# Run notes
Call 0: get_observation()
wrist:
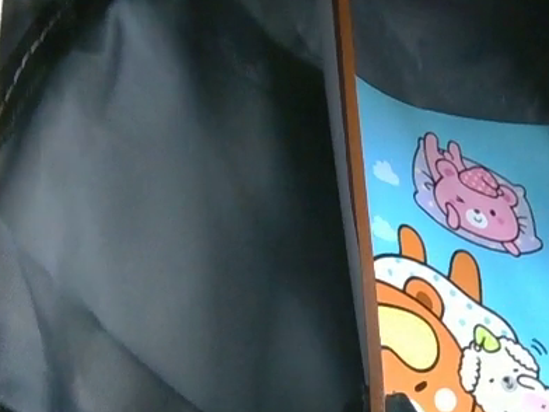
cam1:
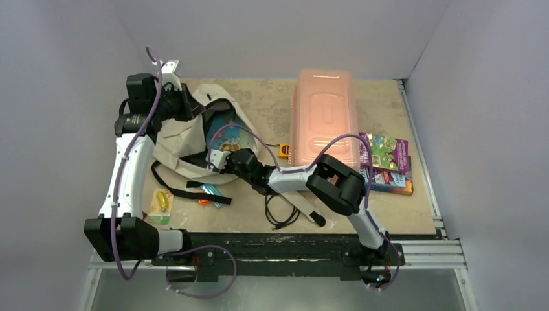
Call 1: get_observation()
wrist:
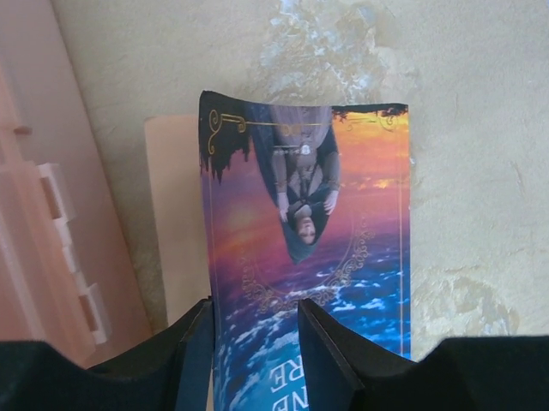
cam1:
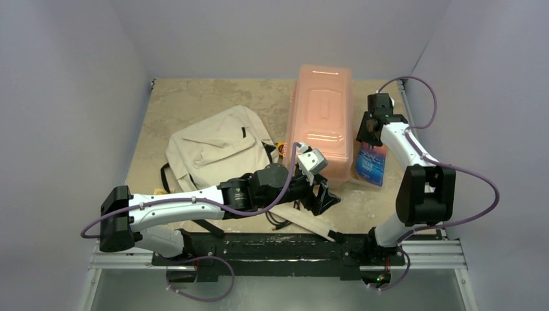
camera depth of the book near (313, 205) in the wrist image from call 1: 21.2cm
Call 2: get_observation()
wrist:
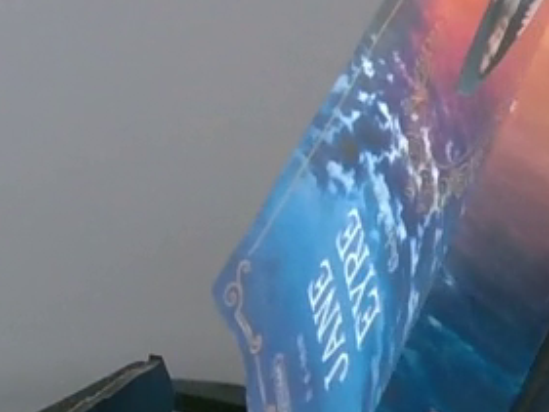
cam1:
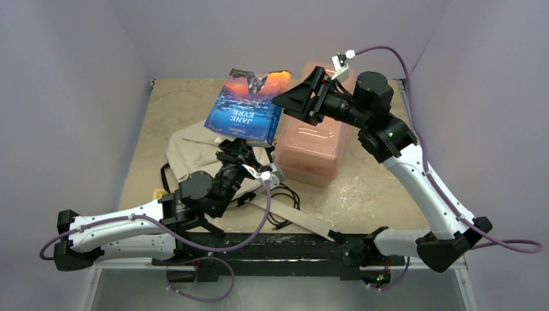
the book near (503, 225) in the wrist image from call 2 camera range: 13.5cm
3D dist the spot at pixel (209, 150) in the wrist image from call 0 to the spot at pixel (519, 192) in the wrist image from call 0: 10.0cm
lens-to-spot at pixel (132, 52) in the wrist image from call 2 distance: 70.6cm
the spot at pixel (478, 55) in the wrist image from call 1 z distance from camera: 23.5cm
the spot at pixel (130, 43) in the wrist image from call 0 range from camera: 19.4cm
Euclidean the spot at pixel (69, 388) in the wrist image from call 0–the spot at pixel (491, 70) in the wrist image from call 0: 16.7cm
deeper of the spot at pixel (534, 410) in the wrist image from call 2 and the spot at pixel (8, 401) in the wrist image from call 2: the spot at pixel (8, 401) in the wrist image from call 2
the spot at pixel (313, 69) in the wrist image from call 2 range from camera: 73.0cm
